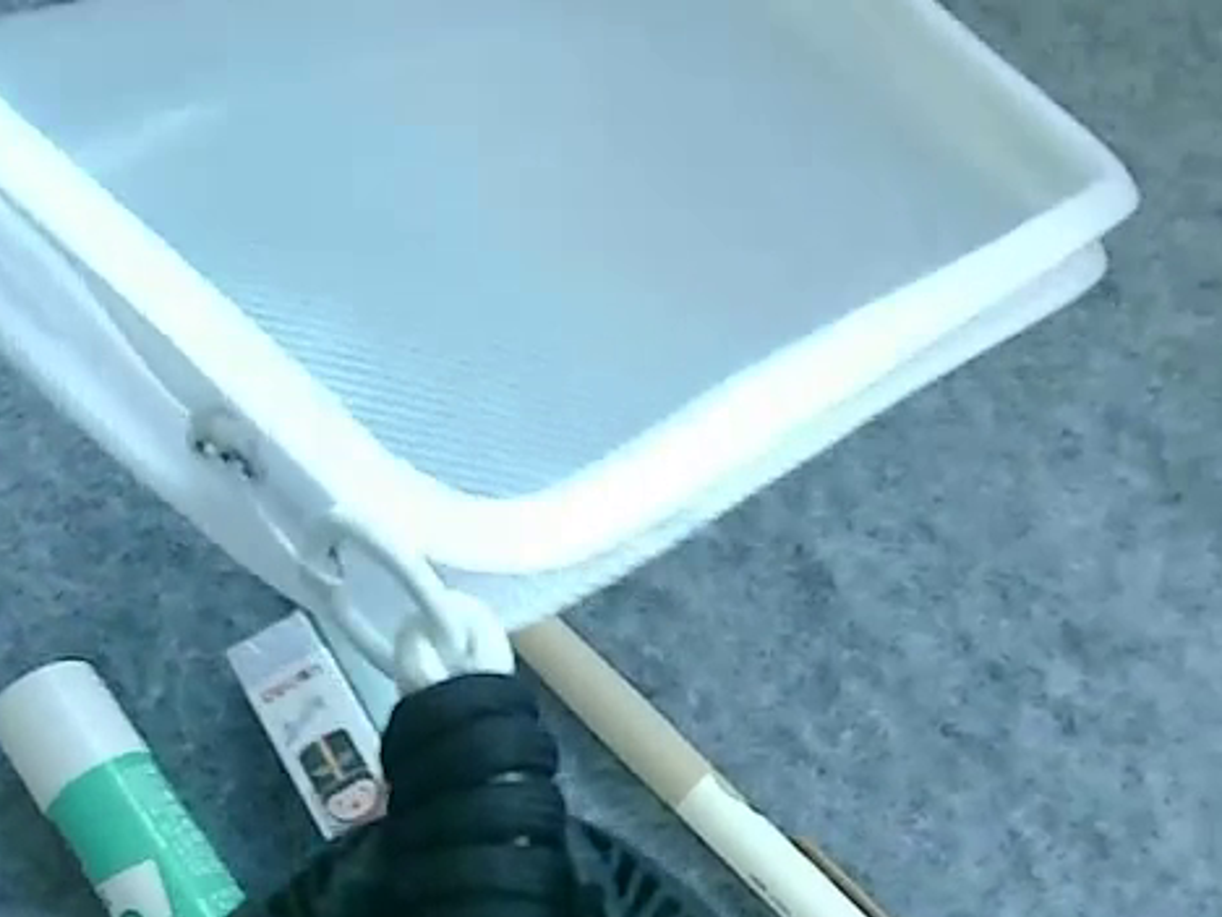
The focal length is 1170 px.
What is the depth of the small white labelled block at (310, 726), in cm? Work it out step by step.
Real span ≈ 1.6 cm
Opposite edges: (275, 746), (358, 701)
Span in pixels = sqrt((358 - 275)^2 + (746 - 701)^2) = 94 px
Depth = focal length * real span / span in pixels = 1170 * 1.6 / 94 = 19.9 cm
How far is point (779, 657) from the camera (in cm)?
22.3
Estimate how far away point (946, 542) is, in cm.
23.3
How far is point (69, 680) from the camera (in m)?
0.20
